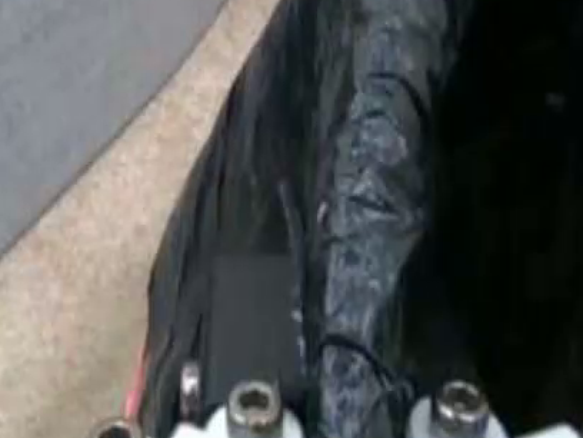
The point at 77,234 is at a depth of 55.1 centimetres.
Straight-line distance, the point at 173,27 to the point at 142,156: 9.3 centimetres.
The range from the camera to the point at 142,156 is 59.8 centimetres.
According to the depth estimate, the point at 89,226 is 55.7 centimetres from the camera.
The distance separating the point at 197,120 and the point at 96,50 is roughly 11.6 centimetres.
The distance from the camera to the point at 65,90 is 52.4 centimetres.
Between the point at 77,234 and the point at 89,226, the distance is 1.1 centimetres.
